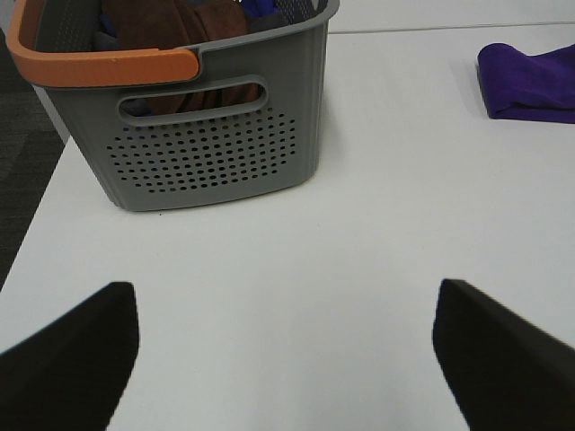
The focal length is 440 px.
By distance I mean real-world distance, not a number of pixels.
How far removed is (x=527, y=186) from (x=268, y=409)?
1.090 ft

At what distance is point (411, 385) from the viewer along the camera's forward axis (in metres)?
0.328

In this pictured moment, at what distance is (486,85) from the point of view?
553mm

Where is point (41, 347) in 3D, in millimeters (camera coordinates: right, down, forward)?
(-46, 28, 84)

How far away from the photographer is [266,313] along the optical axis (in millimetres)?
371

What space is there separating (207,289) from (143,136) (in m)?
0.141

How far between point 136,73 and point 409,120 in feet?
1.101

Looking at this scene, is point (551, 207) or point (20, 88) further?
point (20, 88)

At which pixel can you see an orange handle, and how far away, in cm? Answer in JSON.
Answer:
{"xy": [103, 65], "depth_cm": 30.1}

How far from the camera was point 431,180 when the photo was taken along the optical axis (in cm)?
46.3

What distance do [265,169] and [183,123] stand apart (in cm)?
9.6

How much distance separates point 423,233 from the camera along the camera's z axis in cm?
41.9

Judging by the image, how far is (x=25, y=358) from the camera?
80mm

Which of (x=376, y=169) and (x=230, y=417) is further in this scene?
(x=376, y=169)

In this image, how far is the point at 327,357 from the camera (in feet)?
1.128

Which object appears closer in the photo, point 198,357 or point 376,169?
point 198,357

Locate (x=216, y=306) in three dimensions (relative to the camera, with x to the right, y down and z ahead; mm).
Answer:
(-59, 94, 377)

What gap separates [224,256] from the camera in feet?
1.348
